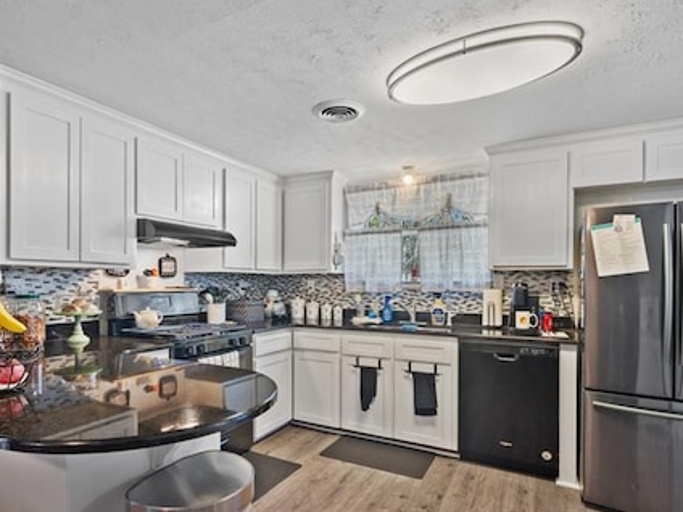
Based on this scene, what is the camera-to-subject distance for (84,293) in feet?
8.45

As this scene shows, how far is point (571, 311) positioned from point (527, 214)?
0.81 meters

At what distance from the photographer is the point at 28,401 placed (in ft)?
3.71

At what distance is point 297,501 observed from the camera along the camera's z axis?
7.54ft

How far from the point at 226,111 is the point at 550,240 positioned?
7.70 ft

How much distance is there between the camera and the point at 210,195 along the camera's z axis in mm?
3243

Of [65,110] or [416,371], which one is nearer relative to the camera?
[65,110]

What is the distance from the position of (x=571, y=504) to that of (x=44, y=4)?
11.3ft

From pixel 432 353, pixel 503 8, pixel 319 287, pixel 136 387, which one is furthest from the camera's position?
pixel 319 287

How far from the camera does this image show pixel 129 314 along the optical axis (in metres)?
2.74

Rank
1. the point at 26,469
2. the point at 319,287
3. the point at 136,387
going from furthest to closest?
the point at 319,287, the point at 136,387, the point at 26,469

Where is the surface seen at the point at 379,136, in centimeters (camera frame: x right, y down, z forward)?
(25, -82, 298)

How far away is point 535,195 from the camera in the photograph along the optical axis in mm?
3134

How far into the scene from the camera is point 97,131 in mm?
2379

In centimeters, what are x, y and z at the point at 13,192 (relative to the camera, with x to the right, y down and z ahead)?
(-161, -31, 195)

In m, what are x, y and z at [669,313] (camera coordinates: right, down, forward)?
(1.66, 0.30, 2.27)

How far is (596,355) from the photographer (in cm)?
242

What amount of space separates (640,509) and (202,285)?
3276mm

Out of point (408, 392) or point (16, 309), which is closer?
point (16, 309)

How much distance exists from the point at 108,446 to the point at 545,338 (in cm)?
261

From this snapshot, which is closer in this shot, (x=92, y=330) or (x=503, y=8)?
(x=503, y=8)

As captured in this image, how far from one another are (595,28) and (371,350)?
233 centimetres

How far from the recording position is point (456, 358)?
2997 millimetres
